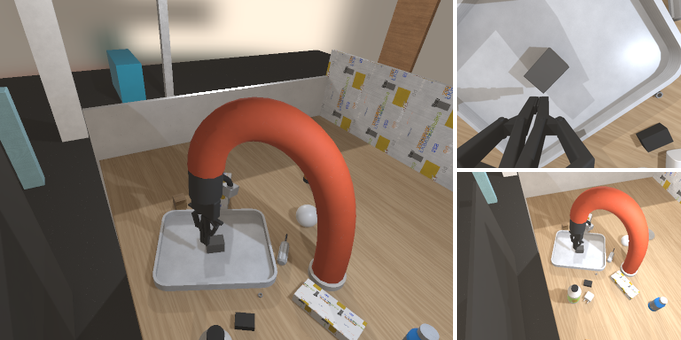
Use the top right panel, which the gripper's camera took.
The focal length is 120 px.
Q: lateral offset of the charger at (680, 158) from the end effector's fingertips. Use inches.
9 in right
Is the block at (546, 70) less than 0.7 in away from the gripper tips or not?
No
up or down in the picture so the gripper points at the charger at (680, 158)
Down
